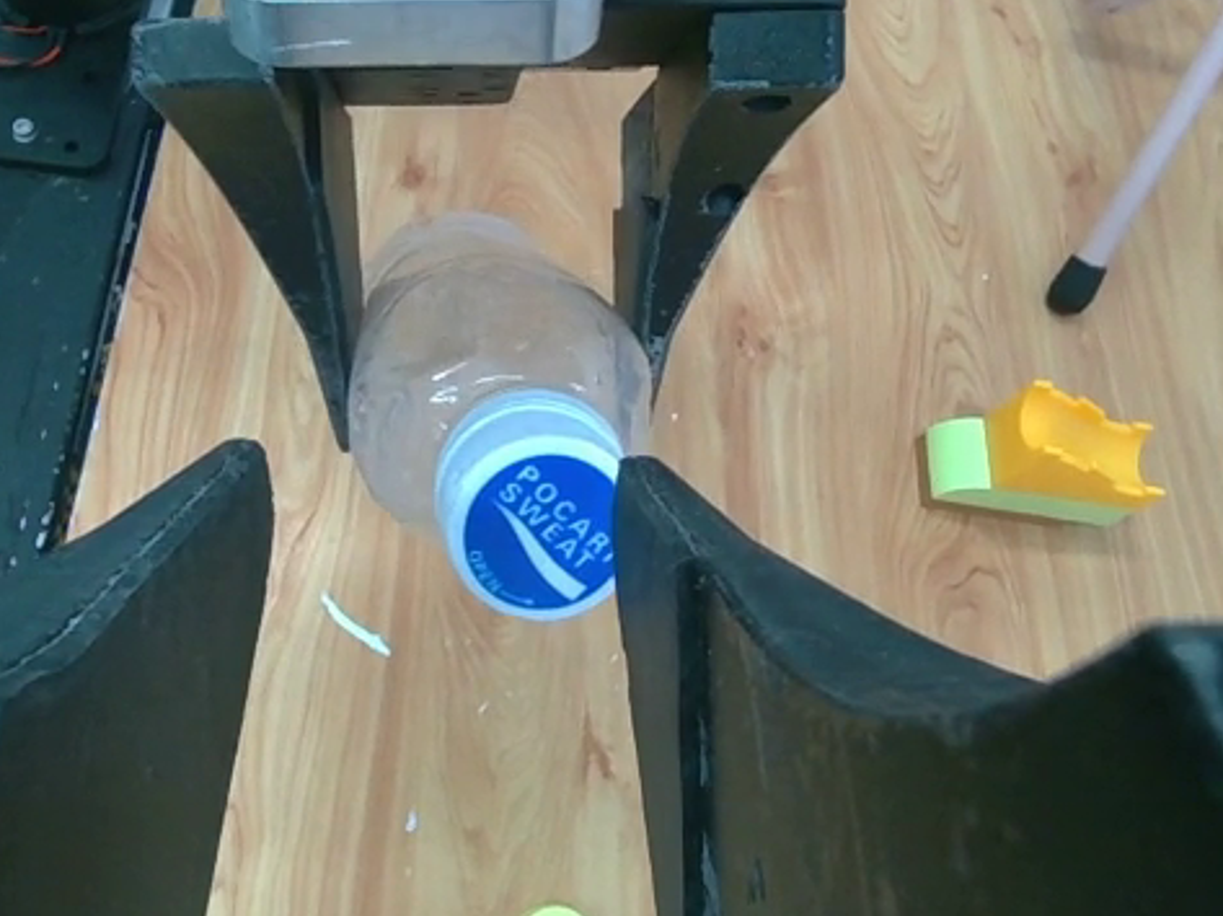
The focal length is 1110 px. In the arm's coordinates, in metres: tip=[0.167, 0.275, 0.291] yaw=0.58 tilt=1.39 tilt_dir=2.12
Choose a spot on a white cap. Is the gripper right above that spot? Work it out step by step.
White cap: at (536, 451)
Spot straight below the gripper: (424, 512)
Offset right in the picture ≈ 0.015 m
Offset up in the picture ≈ 0.006 m
Picture right, in the arm's axes = (cos(yaw), sin(yaw)) = (cos(0.58), sin(0.58)) = (0.836, 0.548)
Picture up, in the arm's axes = (-sin(yaw), cos(yaw)) = (-0.548, 0.836)
Move = offset right * picture right + offset up * picture up = 0.015 * (0.836, 0.548) + 0.006 * (-0.548, 0.836) = (0.009, 0.013) m
Goal = tip + move = (0.167, 0.275) + (0.009, 0.013) = (0.176, 0.288) m
Distance to move = sqrt(0.009^2 + 0.013^2) = 0.016 m
Lined up (within 0.02 m)? 0.016 < 0.02, so yes
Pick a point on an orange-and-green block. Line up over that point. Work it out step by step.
Orange-and-green block: at (1038, 461)
Spot straight below the gripper: (424, 512)
Offset right in the picture ≈ 0.261 m
Offset up in the picture ≈ 0.112 m
Picture right, in the arm's axes = (cos(yaw), sin(yaw)) = (cos(0.58), sin(0.58)) = (0.836, 0.548)
Picture up, in the arm's axes = (-sin(yaw), cos(yaw)) = (-0.548, 0.836)
Move = offset right * picture right + offset up * picture up = 0.261 * (0.836, 0.548) + 0.112 * (-0.548, 0.836) = (0.157, 0.237) m
Goal = tip + move = (0.167, 0.275) + (0.157, 0.237) = (0.324, 0.512) m
Distance to move = sqrt(0.157^2 + 0.237^2) = 0.284 m
Lined up before the move (within 0.02 m)? 0.284 >= 0.02, so no
